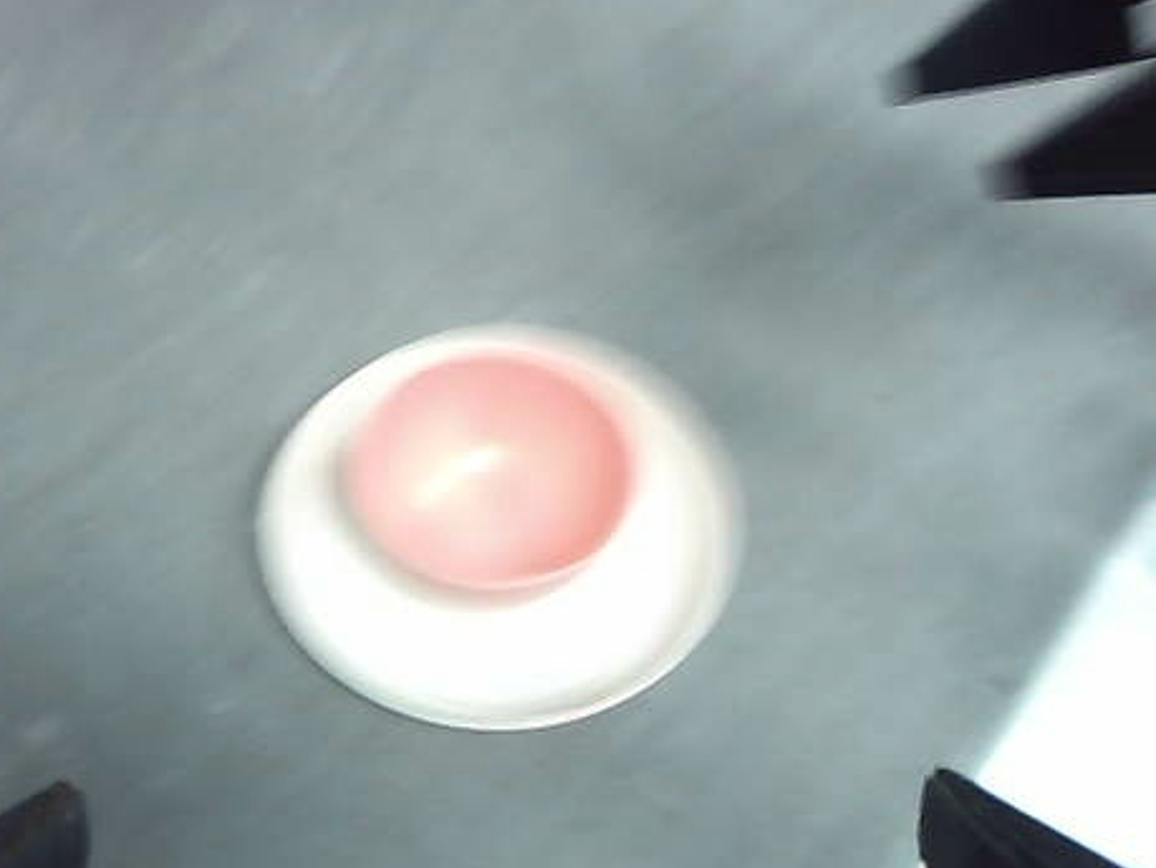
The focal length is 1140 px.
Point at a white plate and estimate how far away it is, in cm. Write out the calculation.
Position in the image: (442, 657)
Edges: (258, 527), (738, 527)
Span in pixels = 738 − 258 = 480 px
Real span ≈ 21.9 cm
Depth = focal length × real span / span in pixels = 1140 × 21.9 / 480 = 52.0 cm
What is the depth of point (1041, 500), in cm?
55.8
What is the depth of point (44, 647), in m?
0.474
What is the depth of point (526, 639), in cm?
48.9
